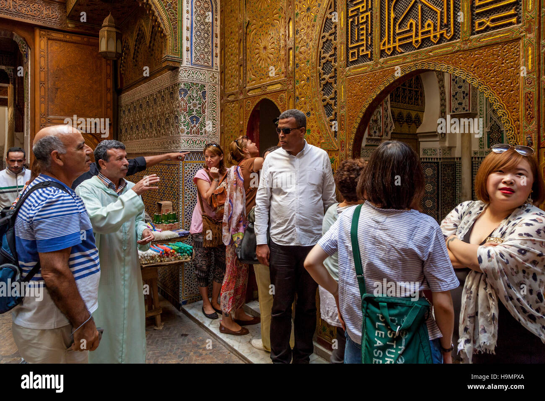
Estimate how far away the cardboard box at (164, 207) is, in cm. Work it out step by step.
Edge pixels: (156, 207), (172, 207)
True size ≈ 19.4 cm
Apparent size = 172 - 156 = 16 px
Focal length ≈ 390 px
Depth = focal length * true size / apparent size = 390 * 19.4 / 16 = 472.9 cm
